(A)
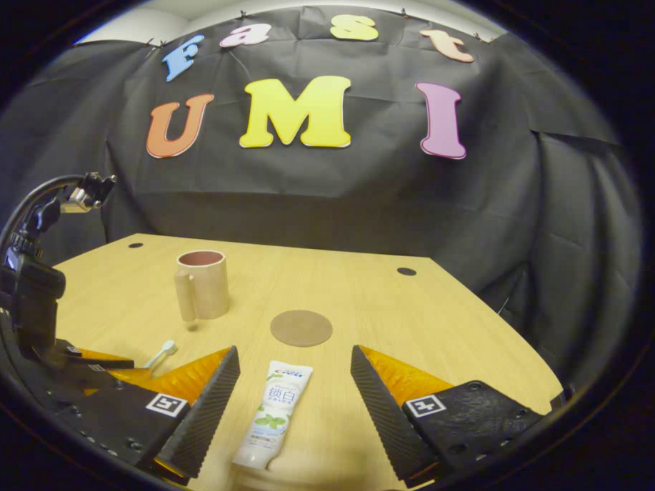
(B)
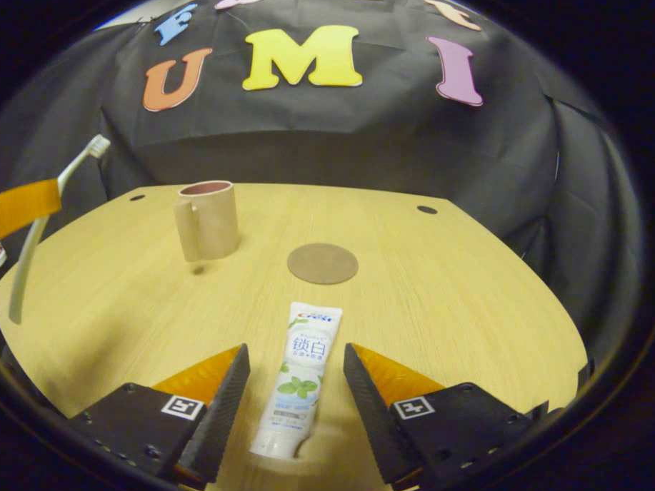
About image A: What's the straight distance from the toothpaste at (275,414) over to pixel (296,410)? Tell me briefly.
About 3.9 cm.
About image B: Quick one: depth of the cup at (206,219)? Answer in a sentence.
The depth is 25.6 cm.
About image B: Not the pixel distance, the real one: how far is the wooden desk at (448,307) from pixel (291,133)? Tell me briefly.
Looks like 58.6 cm.
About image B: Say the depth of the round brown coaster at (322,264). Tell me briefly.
30.4 cm or so.
